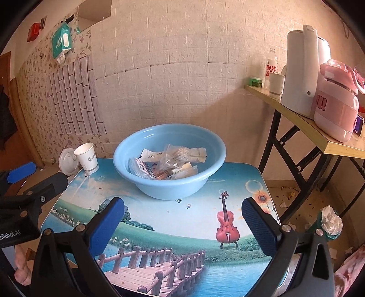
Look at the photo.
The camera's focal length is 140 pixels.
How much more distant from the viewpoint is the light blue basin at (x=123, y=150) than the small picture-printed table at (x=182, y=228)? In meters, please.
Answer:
0.080m
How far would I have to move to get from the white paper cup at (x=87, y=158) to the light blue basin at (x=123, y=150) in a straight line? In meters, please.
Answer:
0.147m
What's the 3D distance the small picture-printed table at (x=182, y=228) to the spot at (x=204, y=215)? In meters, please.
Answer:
0.054m
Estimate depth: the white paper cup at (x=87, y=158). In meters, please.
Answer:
0.356m
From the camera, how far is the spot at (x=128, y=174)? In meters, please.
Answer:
0.232m
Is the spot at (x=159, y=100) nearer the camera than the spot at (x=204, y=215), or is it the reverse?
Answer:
the spot at (x=204, y=215)
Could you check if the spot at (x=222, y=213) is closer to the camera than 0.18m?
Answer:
no
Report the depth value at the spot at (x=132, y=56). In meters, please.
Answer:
0.576m
